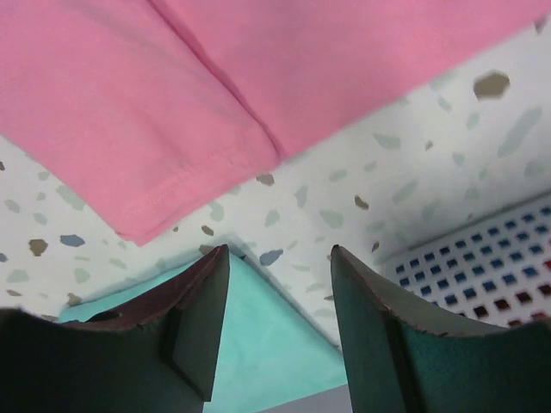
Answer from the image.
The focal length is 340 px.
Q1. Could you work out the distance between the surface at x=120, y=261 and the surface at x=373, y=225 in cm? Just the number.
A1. 18.4

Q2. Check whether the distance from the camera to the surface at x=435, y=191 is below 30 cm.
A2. Yes.

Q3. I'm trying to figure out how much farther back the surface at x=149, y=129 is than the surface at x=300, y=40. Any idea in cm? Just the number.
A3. 2.4

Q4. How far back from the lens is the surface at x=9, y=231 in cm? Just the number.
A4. 22.4

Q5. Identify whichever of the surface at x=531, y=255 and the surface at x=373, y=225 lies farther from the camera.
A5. surface at x=373, y=225

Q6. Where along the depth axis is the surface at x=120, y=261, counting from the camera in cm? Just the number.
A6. 24.7

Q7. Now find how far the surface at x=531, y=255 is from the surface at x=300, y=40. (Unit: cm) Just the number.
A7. 16.8

